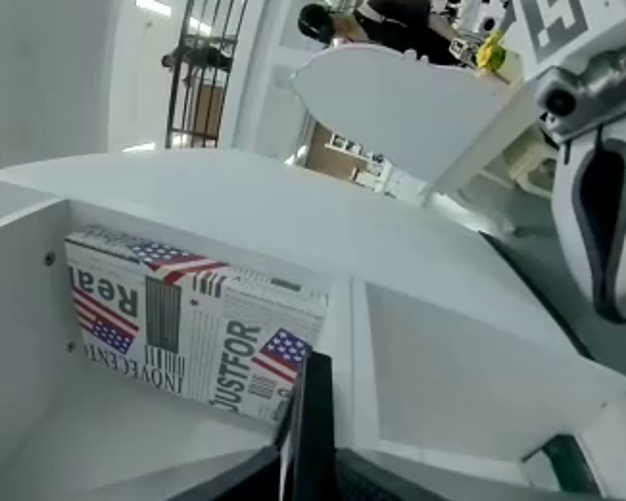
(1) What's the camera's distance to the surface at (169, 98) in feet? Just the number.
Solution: 12.9
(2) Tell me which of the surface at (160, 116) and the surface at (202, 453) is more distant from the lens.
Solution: surface at (160, 116)
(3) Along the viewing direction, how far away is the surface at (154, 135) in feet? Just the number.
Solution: 14.3
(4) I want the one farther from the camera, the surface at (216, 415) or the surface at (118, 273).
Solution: surface at (216, 415)
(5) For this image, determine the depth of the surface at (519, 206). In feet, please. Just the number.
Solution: 5.9
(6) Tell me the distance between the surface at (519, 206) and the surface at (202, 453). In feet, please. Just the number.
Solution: 7.5
